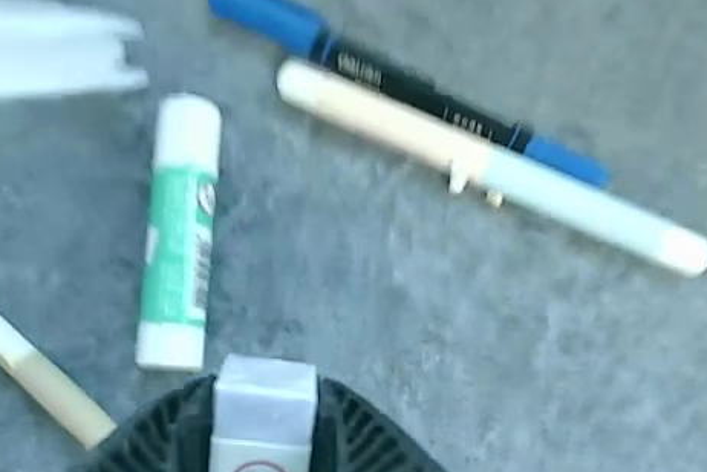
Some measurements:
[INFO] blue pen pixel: (404, 83)
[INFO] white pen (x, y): (496, 167)
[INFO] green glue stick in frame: Yes.
